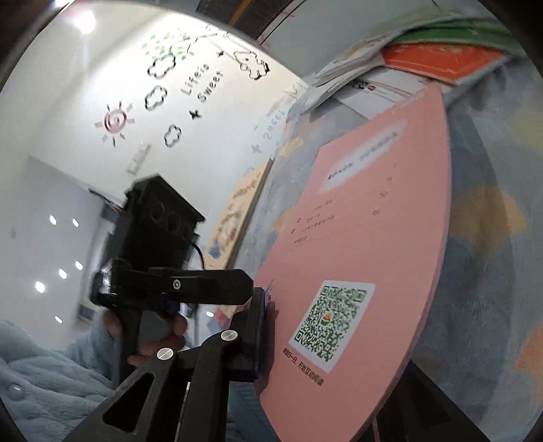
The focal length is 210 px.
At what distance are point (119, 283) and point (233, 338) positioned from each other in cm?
6.7

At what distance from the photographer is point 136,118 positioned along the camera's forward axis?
1.123 meters

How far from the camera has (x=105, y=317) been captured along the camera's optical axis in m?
0.118

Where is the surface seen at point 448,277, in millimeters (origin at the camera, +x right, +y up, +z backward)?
(84, -18, -73)

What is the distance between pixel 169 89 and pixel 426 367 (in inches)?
77.49

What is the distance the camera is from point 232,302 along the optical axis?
0.371 ft

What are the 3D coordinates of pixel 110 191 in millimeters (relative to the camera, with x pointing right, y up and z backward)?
(-1149, 336, -1099)

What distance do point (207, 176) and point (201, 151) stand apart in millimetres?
207

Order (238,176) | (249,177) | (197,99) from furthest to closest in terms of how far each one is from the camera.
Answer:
(197,99) → (238,176) → (249,177)

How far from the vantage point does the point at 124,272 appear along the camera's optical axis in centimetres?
8.6

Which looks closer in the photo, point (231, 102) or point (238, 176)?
point (238, 176)

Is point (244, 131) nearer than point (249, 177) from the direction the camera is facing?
No

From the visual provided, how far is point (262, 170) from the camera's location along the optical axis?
0.339 metres

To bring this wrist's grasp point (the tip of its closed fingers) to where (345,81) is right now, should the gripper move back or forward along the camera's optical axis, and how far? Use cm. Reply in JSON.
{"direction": "forward", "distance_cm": 8.6}

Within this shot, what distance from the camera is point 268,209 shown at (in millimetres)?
261

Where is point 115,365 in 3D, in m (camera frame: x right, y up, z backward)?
(-0.134, -0.106, -0.113)

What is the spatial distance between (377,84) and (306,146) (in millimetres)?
124

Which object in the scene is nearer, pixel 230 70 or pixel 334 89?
pixel 334 89

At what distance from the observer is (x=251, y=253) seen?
253 mm

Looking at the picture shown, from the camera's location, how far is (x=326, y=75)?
0.261 m

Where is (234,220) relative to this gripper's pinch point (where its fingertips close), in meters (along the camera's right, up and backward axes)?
(-0.069, 0.068, -0.218)

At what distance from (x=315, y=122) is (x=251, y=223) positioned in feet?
0.566

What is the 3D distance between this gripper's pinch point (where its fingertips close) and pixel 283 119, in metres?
0.389

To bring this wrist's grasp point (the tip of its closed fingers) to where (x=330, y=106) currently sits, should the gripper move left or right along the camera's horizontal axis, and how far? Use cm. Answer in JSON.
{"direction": "right", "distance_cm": 7.8}

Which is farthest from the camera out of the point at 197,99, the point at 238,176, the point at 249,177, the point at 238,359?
the point at 197,99

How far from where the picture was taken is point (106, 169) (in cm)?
106.3

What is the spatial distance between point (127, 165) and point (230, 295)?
1559 mm
